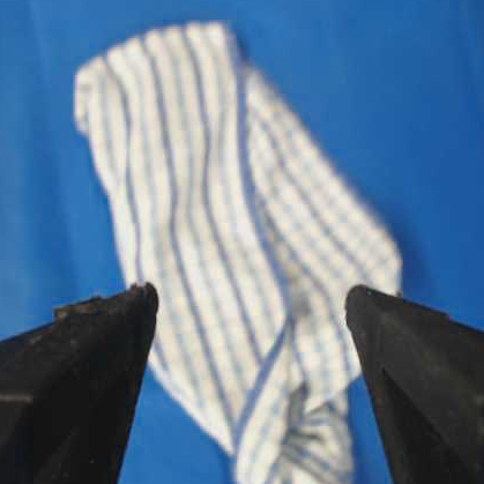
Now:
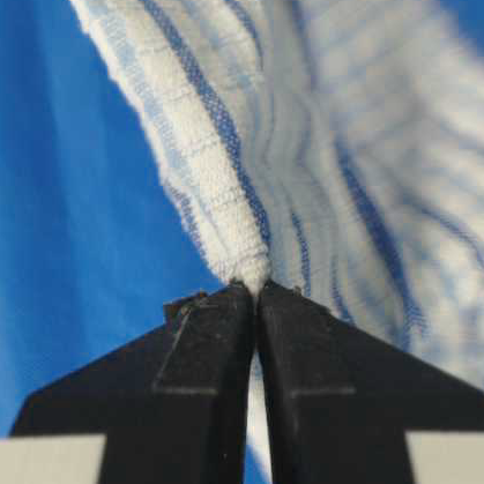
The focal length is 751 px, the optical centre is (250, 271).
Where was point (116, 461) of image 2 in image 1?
on the gripper
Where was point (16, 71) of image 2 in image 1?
[50, 207]
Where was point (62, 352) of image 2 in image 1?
hidden
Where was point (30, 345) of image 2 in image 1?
hidden
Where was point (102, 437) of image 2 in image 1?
on the gripper
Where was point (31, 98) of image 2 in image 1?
[59, 223]
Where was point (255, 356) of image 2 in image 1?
on the gripper
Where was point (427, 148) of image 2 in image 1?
[296, 248]
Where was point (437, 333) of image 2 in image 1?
[304, 356]
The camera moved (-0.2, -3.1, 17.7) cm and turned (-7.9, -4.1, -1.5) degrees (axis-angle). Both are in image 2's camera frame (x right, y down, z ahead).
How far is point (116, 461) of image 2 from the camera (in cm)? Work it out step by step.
In image 1: it moves with the camera, so can't triangulate
Estimated depth: about 7.8 cm
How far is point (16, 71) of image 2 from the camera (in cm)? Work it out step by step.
In image 1: (50, 207)
Lens distortion: small
Corrected for the turn = (50, 207) rotated by (7.9, 4.1, 1.5) degrees = (106, 98)
Shift in x = 106 - 16 = 90 px
Pixels from centre = 106 - 250 = -144 px
Depth = (focal length * move right - pixels from centre * move ahead) / shift = (751 * (-0.2) - (-144) * 17.7) / 90 = (-150.2 - (-2548.8)) / 90 = 2398.6 / 90 = 26.7 cm
